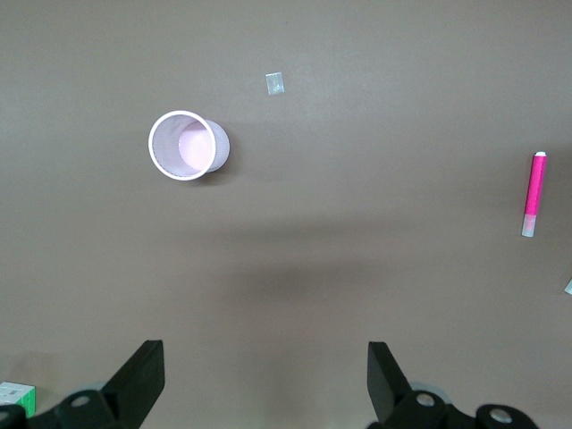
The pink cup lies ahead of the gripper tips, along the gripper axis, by 386 millimeters.
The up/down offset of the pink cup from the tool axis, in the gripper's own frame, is 141 millimeters up.
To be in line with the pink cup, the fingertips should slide 151 millimeters left.
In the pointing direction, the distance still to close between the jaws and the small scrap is 373 millimeters.
